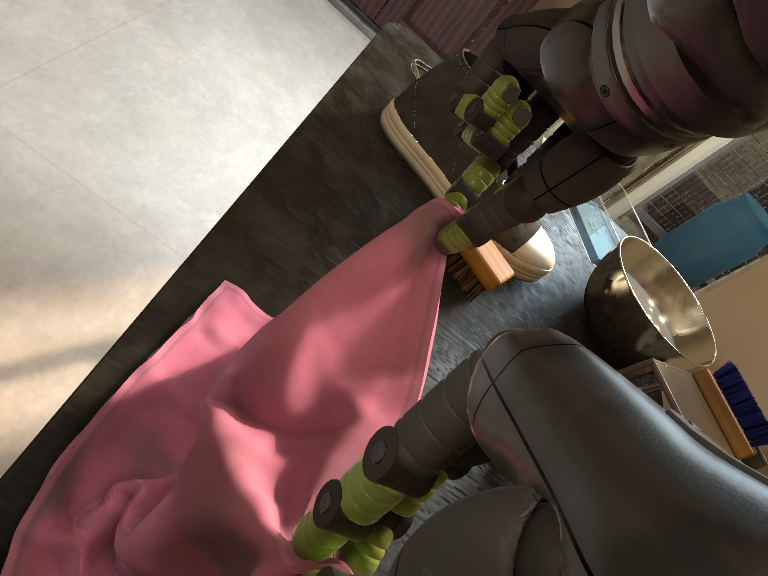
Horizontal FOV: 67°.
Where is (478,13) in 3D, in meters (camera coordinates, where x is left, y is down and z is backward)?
(-0.377, -1.095, -2.315)

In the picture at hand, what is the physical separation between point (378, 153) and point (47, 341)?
752 millimetres

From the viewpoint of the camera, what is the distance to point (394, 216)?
62.7cm

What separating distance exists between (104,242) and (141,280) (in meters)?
0.11

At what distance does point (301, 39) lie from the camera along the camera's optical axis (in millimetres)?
2124

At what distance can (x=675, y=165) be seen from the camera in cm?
139.7

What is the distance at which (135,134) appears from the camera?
1417mm

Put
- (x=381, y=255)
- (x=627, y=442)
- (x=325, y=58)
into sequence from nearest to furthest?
(x=627, y=442) < (x=381, y=255) < (x=325, y=58)

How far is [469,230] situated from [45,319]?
3.354ft

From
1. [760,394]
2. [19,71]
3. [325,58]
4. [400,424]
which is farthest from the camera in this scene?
[325,58]

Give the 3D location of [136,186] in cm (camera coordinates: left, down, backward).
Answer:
(57.1, -23.4, -134.0)

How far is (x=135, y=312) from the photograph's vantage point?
118.0cm

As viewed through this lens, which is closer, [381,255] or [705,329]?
[381,255]

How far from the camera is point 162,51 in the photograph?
1.63 m

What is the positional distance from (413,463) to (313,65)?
6.967ft

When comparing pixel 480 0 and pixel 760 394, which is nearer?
pixel 760 394

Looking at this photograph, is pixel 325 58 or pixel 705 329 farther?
pixel 325 58

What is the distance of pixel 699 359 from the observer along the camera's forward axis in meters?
0.76

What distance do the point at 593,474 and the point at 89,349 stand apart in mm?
1159

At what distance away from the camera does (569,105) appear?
21.0 cm

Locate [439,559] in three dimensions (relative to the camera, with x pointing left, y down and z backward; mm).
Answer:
(-9, 46, -98)

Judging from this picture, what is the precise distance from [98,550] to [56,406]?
0.82 meters

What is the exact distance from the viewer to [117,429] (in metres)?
0.34
